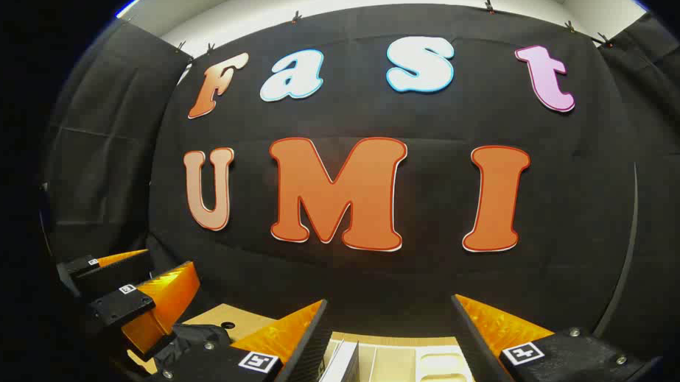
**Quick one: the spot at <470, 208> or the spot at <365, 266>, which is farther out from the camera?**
spot at <365, 266>

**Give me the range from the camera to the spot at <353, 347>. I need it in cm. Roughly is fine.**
33

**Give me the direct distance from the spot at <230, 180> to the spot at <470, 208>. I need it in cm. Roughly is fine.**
68

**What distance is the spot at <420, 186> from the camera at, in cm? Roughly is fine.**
53

